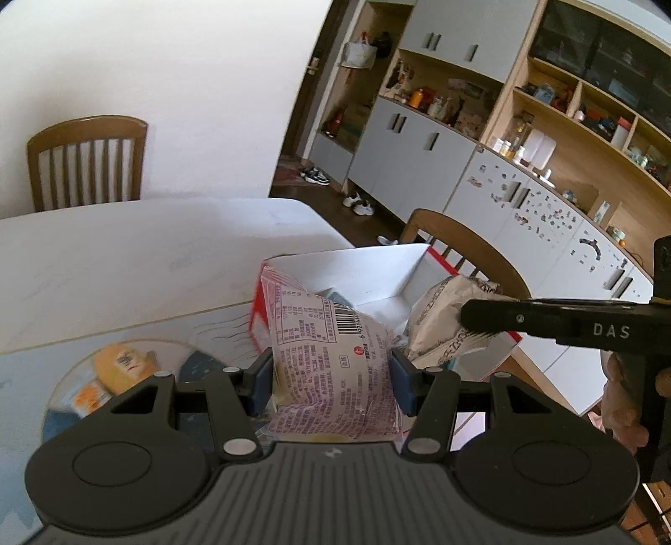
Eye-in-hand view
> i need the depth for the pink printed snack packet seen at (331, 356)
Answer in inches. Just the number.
5.3
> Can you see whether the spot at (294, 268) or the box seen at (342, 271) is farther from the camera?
box seen at (342, 271)
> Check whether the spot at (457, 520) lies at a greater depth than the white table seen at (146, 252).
no
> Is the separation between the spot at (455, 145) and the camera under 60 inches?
no
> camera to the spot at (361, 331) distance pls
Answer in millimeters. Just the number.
144
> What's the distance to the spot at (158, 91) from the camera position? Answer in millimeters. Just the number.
824
